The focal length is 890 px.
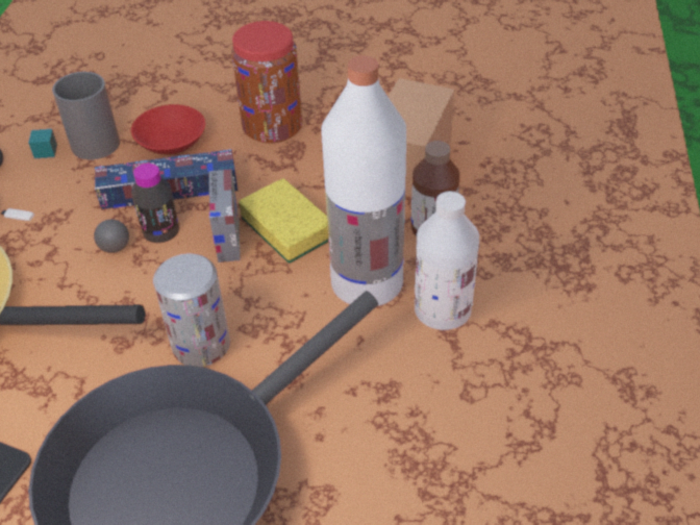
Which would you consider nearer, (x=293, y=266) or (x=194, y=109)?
(x=293, y=266)

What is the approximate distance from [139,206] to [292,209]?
188 mm

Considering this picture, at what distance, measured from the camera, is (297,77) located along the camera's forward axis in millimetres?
1237

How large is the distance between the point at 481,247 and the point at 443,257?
19.0 centimetres

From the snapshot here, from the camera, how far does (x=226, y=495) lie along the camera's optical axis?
89.3 cm

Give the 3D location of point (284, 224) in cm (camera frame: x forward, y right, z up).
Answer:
(112.1, -8.1, 4.8)

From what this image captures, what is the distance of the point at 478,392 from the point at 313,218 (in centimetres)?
31.3

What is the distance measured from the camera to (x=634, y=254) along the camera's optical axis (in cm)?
111.2

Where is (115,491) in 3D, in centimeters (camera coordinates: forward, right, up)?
(90.1, -23.4, -22.8)

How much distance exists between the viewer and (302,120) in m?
1.320

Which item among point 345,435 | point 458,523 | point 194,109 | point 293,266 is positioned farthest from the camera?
point 194,109

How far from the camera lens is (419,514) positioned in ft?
2.874

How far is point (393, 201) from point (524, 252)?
0.244 m

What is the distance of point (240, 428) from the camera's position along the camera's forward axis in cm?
94.4

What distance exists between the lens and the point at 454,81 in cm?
138.0

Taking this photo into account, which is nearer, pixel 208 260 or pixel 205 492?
pixel 205 492

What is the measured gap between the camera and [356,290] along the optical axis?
1.045 metres
